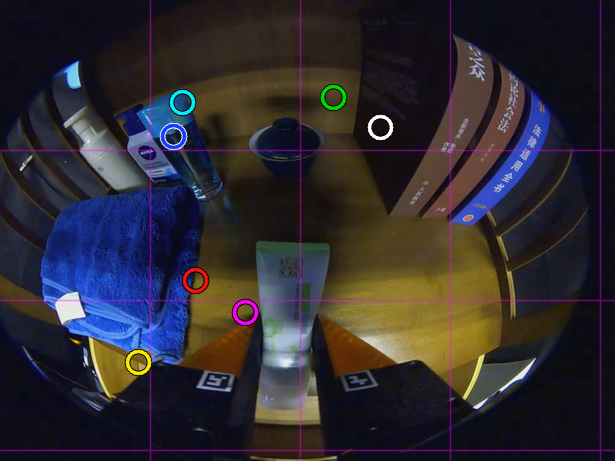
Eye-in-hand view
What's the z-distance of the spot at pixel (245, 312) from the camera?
15.1 centimetres.
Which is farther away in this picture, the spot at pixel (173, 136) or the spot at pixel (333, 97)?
The spot at pixel (333, 97).
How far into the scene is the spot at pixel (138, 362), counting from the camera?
11.3 centimetres.
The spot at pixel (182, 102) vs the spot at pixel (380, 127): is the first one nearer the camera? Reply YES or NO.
YES.
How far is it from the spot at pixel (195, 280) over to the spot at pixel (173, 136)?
14.4 centimetres.
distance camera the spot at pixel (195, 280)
16.3 centimetres.
